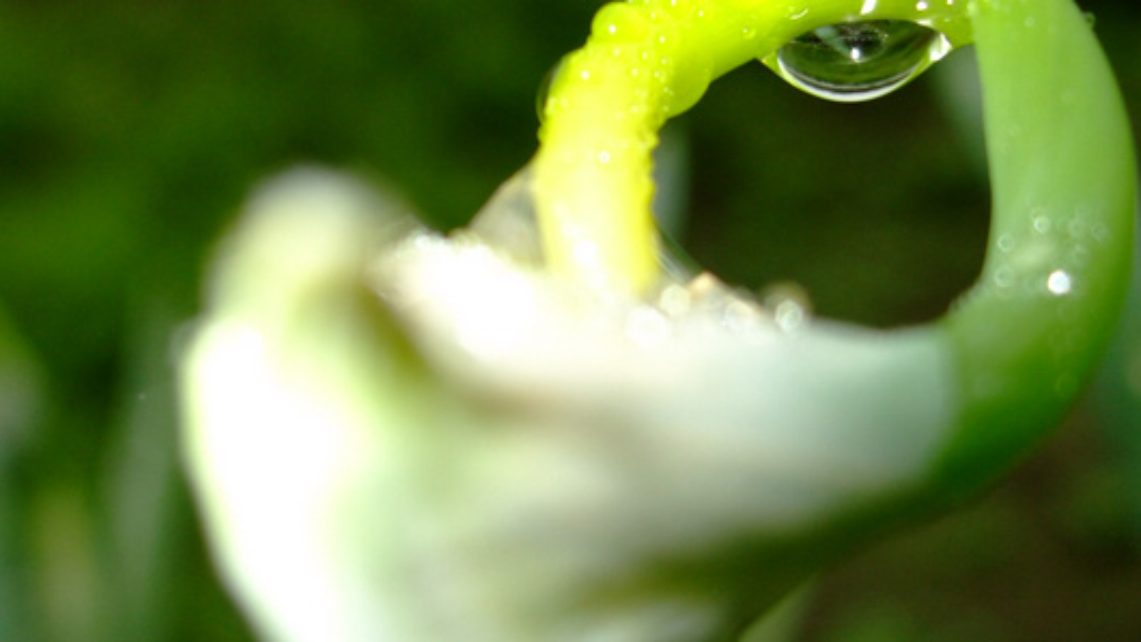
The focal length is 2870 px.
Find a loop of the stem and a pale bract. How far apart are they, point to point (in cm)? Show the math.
Loop of the stem: pixel (1021, 128), depth ≈ 7.0 cm
Pale bract: pixel (526, 475), depth ≈ 6.3 cm
Offset in the image plane ≈ 1.4 cm
Depth offset = 7.0 − 6.3 = 0.7 cm
Total distance = √(offset in the image plane² + depth offset²) = √(1.4² + 0.7²) = 1.6 cm
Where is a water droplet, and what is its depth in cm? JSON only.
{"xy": [860, 59], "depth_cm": 8.3}
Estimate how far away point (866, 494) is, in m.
0.063
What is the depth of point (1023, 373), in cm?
6.6
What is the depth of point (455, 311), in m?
0.062
